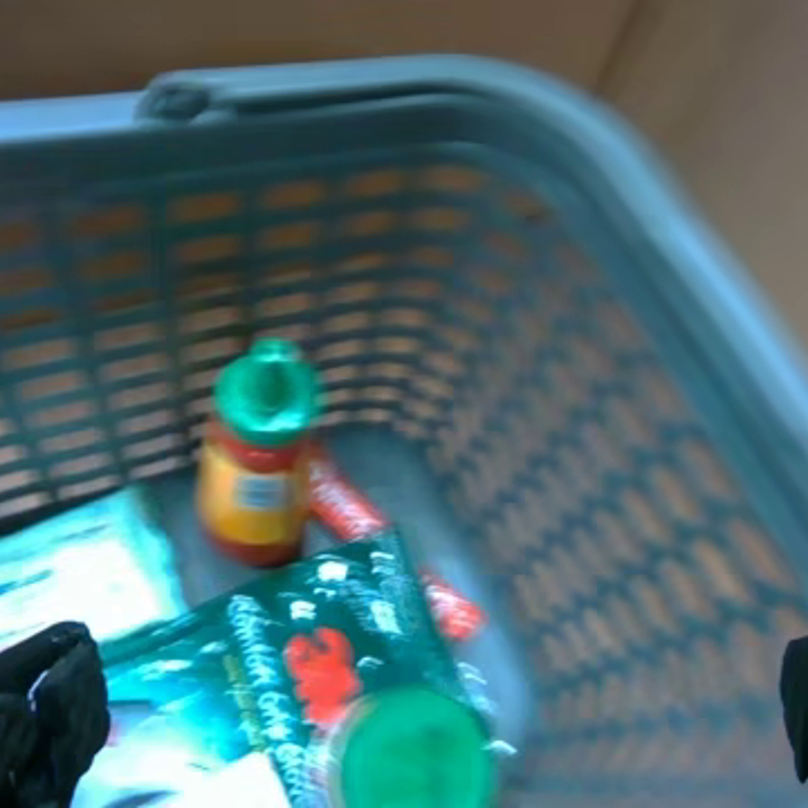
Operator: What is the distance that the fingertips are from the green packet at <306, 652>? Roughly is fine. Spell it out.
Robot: three hundred eighteen millimetres
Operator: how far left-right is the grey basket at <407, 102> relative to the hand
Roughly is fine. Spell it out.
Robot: left: eighteen millimetres
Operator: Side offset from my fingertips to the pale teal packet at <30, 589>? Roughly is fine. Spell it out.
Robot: left: two hundred fourteen millimetres
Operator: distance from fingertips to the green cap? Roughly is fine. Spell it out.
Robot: two hundred fifty-three millimetres
